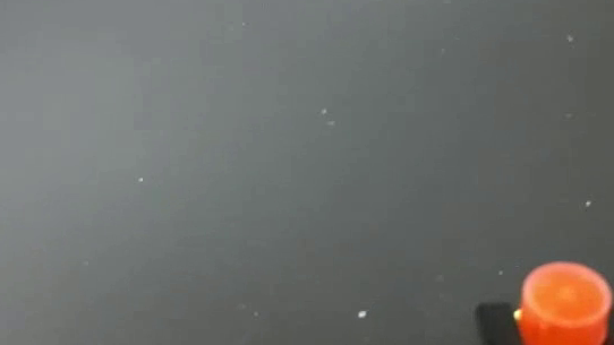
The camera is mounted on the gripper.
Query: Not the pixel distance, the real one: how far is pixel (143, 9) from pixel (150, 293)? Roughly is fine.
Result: From pixel (143, 9) to pixel (150, 293) it is 0.10 m.
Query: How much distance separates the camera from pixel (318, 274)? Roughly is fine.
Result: The camera sees pixel (318, 274) at a depth of 0.28 m.
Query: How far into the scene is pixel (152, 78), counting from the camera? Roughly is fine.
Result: The range from the camera to pixel (152, 78) is 0.30 m.
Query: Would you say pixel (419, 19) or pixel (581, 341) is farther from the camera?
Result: Of pixel (419, 19) and pixel (581, 341), the camera is farther from pixel (419, 19).
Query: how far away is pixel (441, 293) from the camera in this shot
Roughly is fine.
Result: From the lens, pixel (441, 293) is about 0.29 m away.
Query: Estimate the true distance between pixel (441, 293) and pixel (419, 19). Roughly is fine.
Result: The straight-line distance between pixel (441, 293) and pixel (419, 19) is 0.11 m.
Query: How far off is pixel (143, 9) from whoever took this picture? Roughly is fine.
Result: The range from the camera to pixel (143, 9) is 0.30 m.
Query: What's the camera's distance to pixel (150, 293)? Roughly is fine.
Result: Looking through the camera, pixel (150, 293) is about 0.27 m away.
